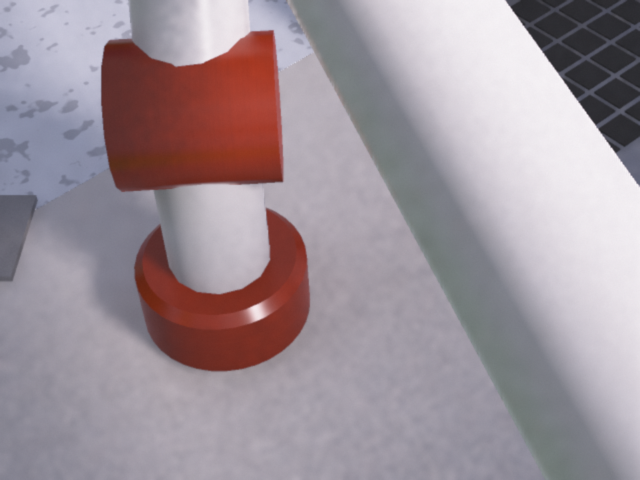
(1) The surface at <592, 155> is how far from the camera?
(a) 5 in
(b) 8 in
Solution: b
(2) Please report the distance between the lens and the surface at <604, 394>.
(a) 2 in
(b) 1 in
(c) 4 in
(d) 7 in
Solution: d
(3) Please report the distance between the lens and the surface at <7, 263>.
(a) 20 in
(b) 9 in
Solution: a
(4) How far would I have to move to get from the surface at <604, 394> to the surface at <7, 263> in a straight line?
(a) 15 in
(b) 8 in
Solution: a
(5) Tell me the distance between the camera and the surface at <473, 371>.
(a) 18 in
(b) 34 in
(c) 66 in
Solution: a
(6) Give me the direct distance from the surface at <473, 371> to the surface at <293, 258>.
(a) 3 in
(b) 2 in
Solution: a
